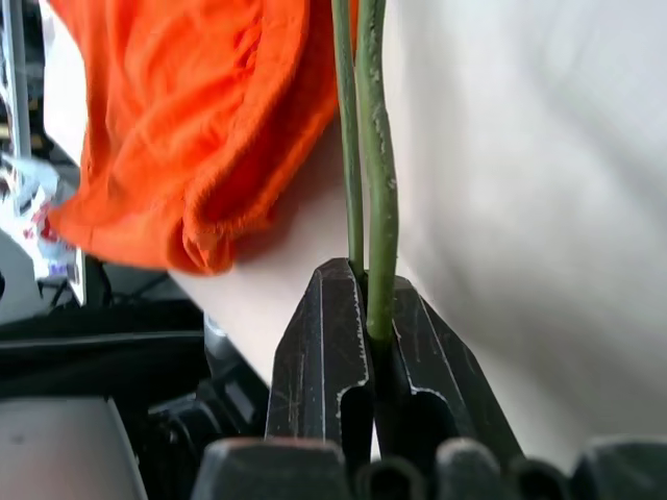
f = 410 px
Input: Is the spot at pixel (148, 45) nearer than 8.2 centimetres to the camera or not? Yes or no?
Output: no
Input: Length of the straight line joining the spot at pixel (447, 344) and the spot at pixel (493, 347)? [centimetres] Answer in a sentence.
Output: The segment joining the spot at pixel (447, 344) and the spot at pixel (493, 347) has a length of 4.5 centimetres.
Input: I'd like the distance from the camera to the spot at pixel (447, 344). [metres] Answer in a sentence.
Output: In this image, the depth of the spot at pixel (447, 344) is roughly 0.066 metres.
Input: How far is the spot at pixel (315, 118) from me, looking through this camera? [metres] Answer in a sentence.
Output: From where the picture was taken, the spot at pixel (315, 118) is about 0.130 metres away.
